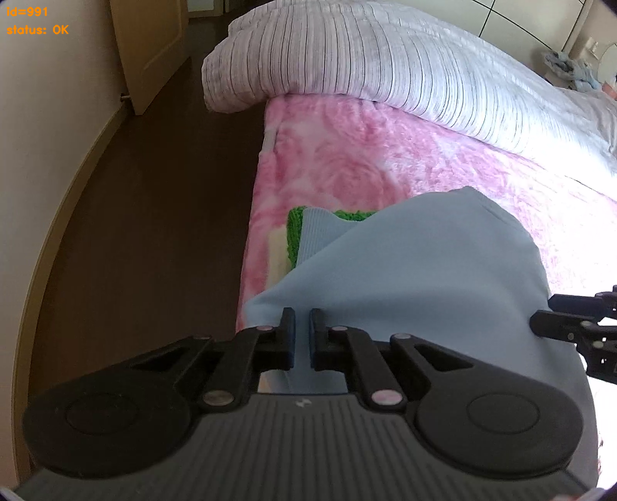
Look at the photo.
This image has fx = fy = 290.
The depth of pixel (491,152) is 466 millimeters.
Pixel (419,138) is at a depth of 423 millimeters.
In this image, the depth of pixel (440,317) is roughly 166 millimeters.
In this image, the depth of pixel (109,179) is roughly 1007 millimeters.
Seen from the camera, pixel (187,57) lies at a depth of 1523 millimeters.
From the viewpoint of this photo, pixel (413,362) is 76 millimeters away.
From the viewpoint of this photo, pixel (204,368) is 81 millimeters away.
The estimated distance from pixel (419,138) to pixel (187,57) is 1841 millimeters.
